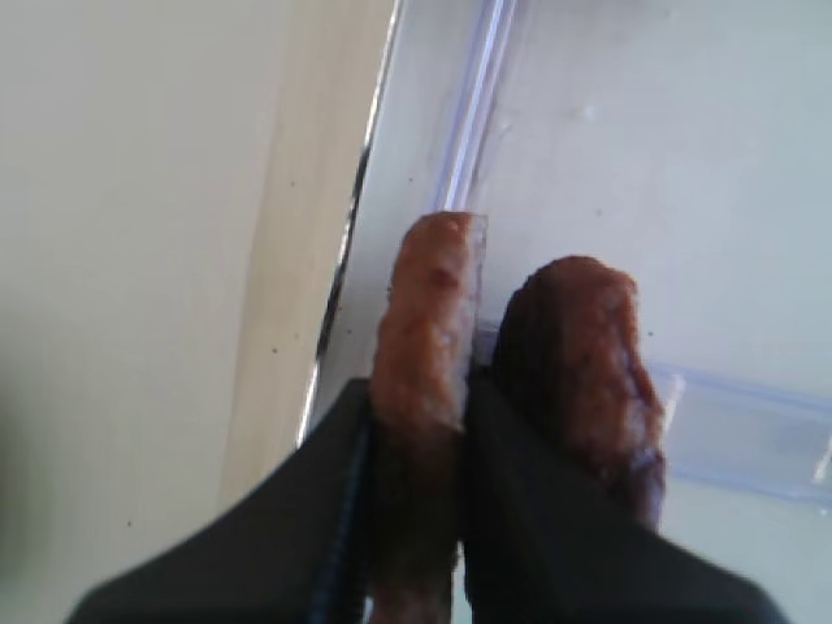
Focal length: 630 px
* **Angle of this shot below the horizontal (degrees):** 77°
